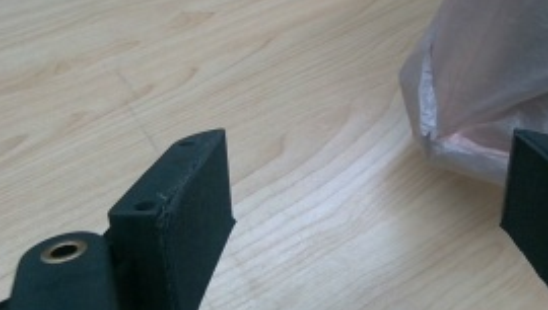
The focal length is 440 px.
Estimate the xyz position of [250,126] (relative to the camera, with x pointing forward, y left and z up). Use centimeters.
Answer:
(28.6, 1.4, 1.8)

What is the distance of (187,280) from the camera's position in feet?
0.269

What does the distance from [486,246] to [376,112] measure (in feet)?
0.366

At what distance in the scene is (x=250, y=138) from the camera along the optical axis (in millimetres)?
279

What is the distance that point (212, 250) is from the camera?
0.314 feet

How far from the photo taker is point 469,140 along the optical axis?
0.191m

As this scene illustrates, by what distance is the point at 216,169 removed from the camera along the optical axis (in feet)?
0.326

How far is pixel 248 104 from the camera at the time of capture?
0.300m

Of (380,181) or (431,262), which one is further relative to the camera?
(380,181)

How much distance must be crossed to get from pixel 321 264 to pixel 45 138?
192 millimetres

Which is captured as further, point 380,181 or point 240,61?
point 240,61

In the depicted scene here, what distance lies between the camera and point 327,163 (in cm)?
26.0

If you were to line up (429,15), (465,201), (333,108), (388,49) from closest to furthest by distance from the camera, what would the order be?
(465,201)
(333,108)
(388,49)
(429,15)

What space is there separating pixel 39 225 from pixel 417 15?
1.019 feet

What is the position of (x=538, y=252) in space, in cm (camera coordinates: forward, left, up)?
(8.7, -5.7, -2.1)

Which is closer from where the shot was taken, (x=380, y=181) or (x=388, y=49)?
(x=380, y=181)

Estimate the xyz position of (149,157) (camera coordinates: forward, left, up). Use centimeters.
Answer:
(27.5, 7.3, -0.1)

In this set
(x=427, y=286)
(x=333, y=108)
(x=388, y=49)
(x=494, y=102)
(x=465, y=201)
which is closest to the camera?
(x=494, y=102)

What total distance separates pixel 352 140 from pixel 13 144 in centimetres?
20.8

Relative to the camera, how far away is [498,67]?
174 millimetres

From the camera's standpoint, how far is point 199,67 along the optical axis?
1.087 ft

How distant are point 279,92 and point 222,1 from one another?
0.443 ft
